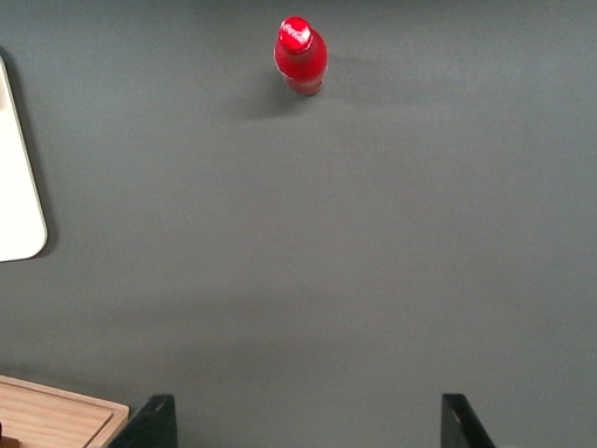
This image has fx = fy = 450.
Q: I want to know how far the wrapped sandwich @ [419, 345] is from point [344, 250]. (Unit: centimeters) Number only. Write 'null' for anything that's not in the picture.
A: null
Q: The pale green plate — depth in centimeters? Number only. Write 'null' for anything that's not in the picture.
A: null
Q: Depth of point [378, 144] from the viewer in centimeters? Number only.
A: 56.2
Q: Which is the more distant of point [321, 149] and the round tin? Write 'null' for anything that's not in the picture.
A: null
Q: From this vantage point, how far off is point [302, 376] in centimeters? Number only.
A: 61.4
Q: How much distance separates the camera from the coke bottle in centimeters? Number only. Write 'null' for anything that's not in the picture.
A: 39.5
